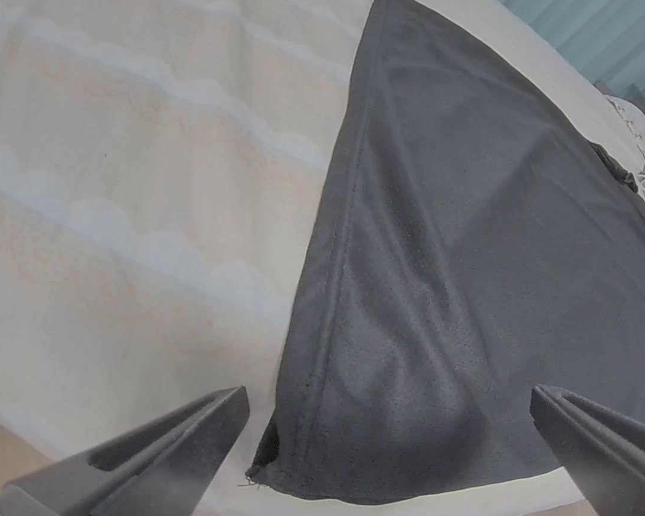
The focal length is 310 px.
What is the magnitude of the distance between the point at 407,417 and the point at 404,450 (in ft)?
0.046

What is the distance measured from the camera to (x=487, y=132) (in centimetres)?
22.0

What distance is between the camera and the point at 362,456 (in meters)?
0.107

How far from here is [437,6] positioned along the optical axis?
0.359m

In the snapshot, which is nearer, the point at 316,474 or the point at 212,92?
the point at 316,474

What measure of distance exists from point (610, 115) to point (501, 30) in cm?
65.5

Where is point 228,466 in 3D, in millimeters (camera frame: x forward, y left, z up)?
(95, 35, -70)

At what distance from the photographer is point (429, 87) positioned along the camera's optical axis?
0.692 ft

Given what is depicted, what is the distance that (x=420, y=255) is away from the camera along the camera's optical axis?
14.9 centimetres

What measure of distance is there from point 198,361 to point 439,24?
0.380 metres

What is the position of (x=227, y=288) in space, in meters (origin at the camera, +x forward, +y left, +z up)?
(0.111, 0.034, -0.011)

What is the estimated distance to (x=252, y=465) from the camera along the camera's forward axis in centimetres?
9.7

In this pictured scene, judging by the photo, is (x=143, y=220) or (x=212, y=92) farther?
(x=212, y=92)

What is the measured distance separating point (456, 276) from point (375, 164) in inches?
2.94

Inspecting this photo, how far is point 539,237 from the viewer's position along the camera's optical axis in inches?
7.99

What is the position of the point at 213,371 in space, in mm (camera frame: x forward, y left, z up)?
(100, 37, -38)

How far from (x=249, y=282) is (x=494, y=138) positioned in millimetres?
228

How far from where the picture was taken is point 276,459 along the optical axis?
97 millimetres

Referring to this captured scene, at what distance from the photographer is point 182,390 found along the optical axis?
0.095 metres

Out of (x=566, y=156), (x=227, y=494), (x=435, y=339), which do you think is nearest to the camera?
(x=227, y=494)

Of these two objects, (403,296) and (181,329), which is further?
(403,296)

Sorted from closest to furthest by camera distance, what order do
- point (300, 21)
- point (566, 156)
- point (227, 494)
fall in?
point (227, 494) < point (300, 21) < point (566, 156)
